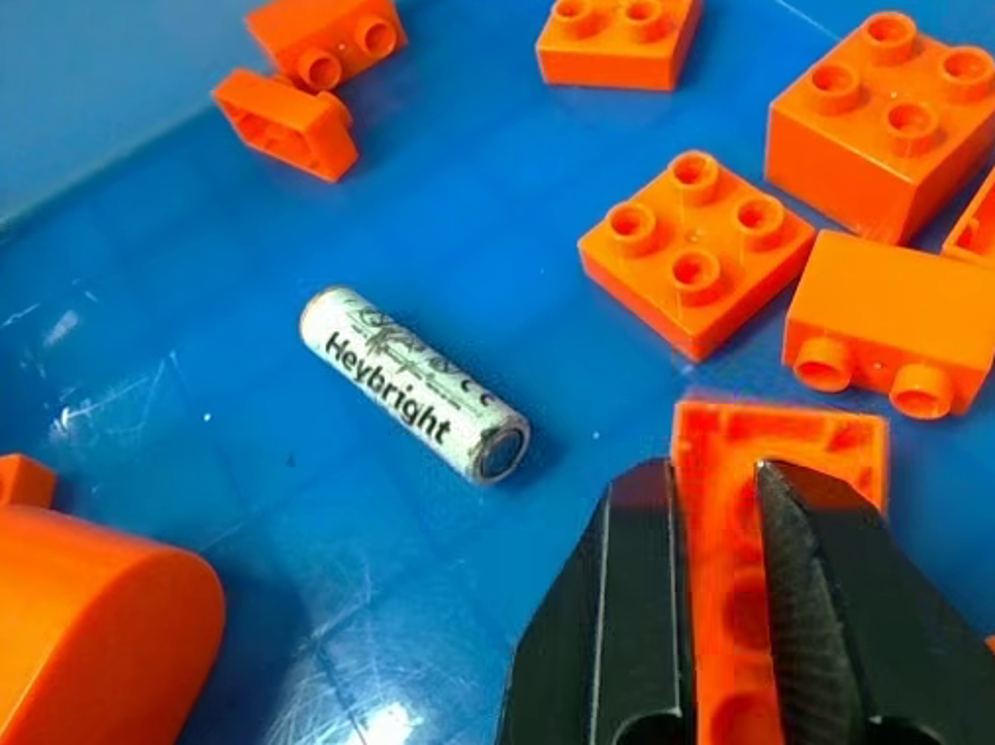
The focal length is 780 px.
Find the true width of the batteries at (x=411, y=383). Answer in mm. Return JSON.
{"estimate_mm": 14}
Compute the depth of the batteries at (x=411, y=383) in camera coordinates. Answer in mm. Return JSON.
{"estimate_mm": 132}
